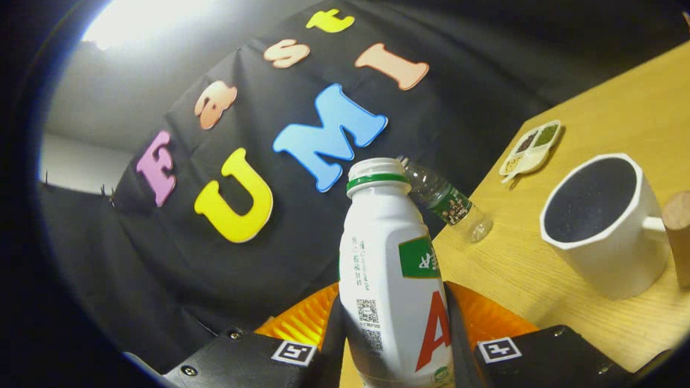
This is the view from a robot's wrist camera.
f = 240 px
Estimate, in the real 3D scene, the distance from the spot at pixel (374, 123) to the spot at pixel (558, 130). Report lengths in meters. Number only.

0.555

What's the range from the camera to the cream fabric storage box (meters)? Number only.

not in frame

